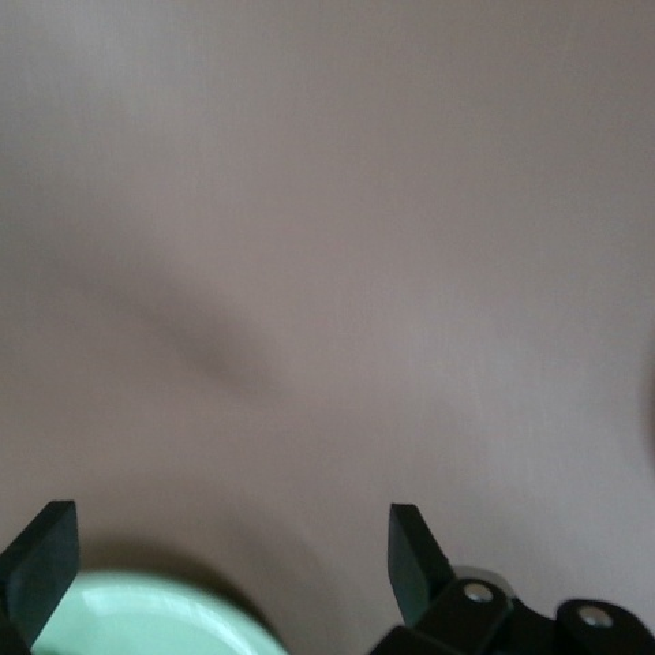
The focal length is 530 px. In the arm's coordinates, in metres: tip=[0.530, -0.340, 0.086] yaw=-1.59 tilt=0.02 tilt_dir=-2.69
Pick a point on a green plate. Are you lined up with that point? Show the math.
Green plate: at (112, 613)
Spot straight below the gripper: (243, 442)
Offset right in the picture ≈ -0.067 m
Offset up in the picture ≈ -0.086 m
Picture right, in the arm's axes = (cos(yaw), sin(yaw)) = (cos(-1.59), sin(-1.59)) = (-0.019, -1.000)
Picture up, in the arm's axes = (-sin(yaw), cos(yaw)) = (1.000, -0.019)
Move = offset right * picture right + offset up * picture up = -0.067 * (-0.019, -1.000) + (-0.086) * (1.000, -0.019) = (-0.085, 0.069) m
New position = tip + move = (0.530, -0.340) + (-0.085, 0.069) = (0.445, -0.271) m
Length of the move = sqrt((-0.085)^2 + 0.069^2) = 0.109 m
Lined up (within 0.02 m)? 0.109 >= 0.02, so no
